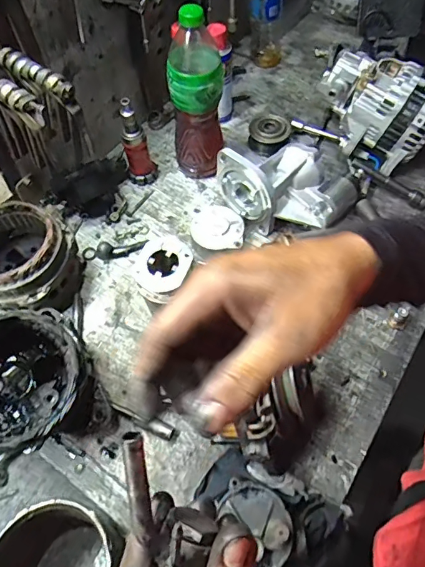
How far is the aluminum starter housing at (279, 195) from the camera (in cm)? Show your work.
Opposite edges: (219, 193), (358, 185)
Physical size ≈ 20.8 cm
Size in the image = √((358 - 219)² + (193 - 185)²) = 139 px
Focal length ≈ 450 px
Depth = focal length × physical size / size in the image = 450 × 20.8 / 139 = 67.3 cm
